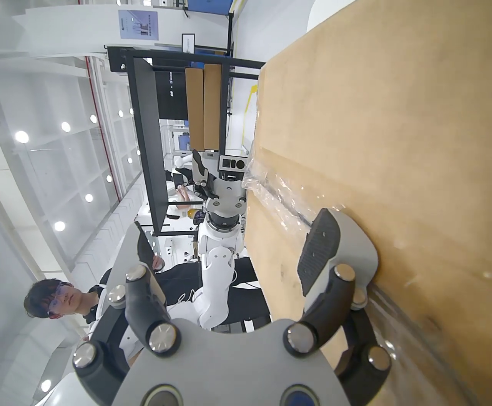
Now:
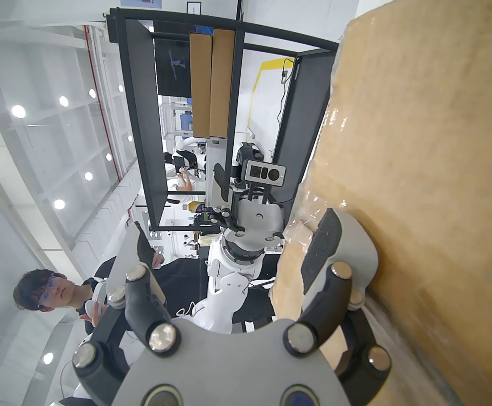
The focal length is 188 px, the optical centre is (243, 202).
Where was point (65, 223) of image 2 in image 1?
[64, 245]
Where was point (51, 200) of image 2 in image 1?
[51, 223]
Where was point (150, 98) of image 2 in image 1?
[152, 120]
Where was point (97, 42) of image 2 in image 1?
[97, 71]
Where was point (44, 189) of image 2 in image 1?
[45, 212]
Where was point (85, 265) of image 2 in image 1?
[84, 286]
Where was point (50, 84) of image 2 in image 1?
[53, 111]
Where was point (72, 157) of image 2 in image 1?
[73, 179]
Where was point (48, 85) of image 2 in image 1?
[51, 112]
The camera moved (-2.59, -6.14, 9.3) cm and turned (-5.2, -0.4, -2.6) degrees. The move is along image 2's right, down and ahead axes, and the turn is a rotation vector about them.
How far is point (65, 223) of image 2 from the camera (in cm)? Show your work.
In image 1: (64, 245)
Lens distortion: too large to triangulate
Depth by eye ≈ 359.7 cm
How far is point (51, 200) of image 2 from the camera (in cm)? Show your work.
In image 1: (51, 223)
Lens distortion: too large to triangulate
Depth by eye ≈ 327.3 cm
